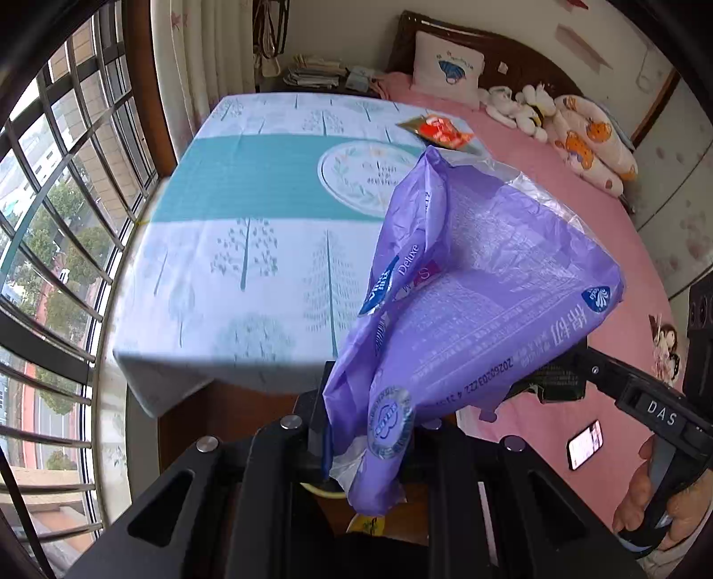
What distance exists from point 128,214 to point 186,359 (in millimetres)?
746

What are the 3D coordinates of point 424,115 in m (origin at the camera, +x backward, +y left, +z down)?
(-0.577, -0.178, -0.484)

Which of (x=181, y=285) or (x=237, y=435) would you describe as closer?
(x=181, y=285)

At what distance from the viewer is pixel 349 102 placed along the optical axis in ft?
1.786

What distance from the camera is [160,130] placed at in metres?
0.614

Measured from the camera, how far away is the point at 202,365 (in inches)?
9.81

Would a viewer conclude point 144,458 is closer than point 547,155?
Yes

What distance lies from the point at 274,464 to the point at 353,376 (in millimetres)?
42

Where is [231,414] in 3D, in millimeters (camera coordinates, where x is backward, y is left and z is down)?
(-794, 414, 377)

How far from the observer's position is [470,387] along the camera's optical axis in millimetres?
74

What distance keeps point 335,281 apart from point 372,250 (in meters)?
0.066

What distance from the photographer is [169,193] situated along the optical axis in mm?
334

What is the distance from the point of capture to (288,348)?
0.871 ft

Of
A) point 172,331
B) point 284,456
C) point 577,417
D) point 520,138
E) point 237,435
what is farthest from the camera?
point 520,138

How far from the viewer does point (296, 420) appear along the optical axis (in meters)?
0.082

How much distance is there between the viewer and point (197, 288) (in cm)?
27.7

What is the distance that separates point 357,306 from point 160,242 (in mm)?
276

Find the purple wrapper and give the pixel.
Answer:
(468, 284)
